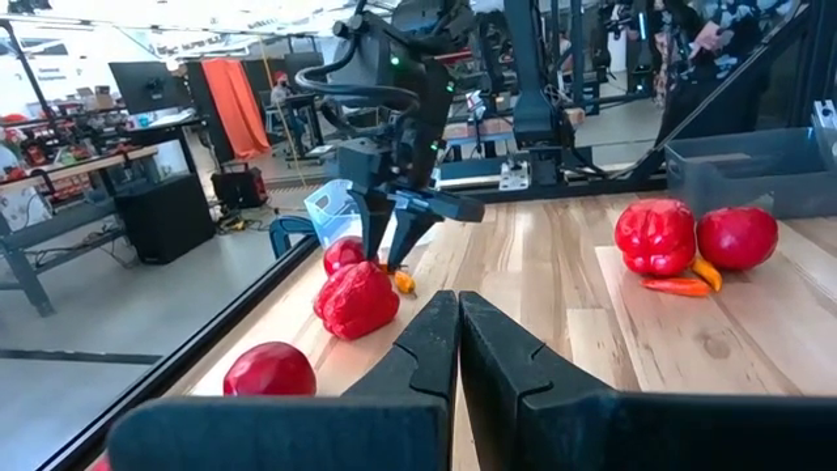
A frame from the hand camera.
Prompt: Tell me the width of the small red pepper at <356, 305> in the real world.
Response: ~3.1 inches

Prompt: Where along the depth axis is the glossy round red tomato at <344, 254>, counting from the camera?
Response: ~19.7 inches

